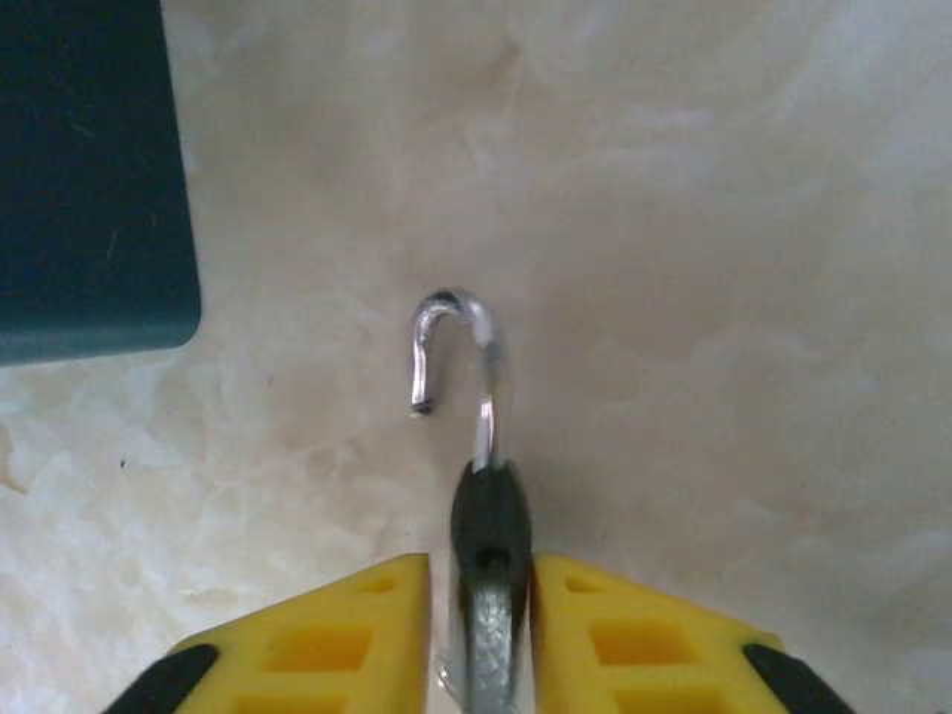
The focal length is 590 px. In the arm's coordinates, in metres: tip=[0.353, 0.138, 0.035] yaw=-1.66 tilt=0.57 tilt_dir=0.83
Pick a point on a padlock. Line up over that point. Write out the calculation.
Padlock: at (491, 573)
Where the gripper would land: (480, 584)
Error right in the picture: about 0.005 m
Error up in the picture: about 0.007 m
Picture right, in the arm's axes = (cos(yaw), sin(yaw)) = (cos(-1.66), sin(-1.66)) = (-0.089, -0.996)
Picture up, in the arm's axes = (-sin(yaw), cos(yaw)) = (0.996, -0.089)
Move = error right * picture right + error up * picture up = 0.005 * (-0.089, -0.996) + 0.007 * (0.996, -0.089) = (0.007, -0.006) m
Target = tip + move = (0.353, 0.138) + (0.007, -0.006) = (0.360, 0.132) m
Length of the move = sqrt(0.007^2 + (-0.006)^2) = 0.009 m
Lined up before moving (within 0.02 m)? 0.009 < 0.02, so yes
